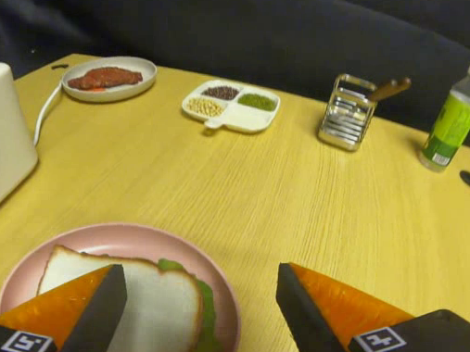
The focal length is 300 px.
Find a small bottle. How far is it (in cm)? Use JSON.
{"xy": [463, 103], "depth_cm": 33.7}
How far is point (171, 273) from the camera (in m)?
0.222
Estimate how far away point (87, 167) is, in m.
0.369
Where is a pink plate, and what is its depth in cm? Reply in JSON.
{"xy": [125, 240], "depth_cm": 25.7}
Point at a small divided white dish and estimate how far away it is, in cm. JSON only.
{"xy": [223, 112], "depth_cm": 48.9}
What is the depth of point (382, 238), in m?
0.290
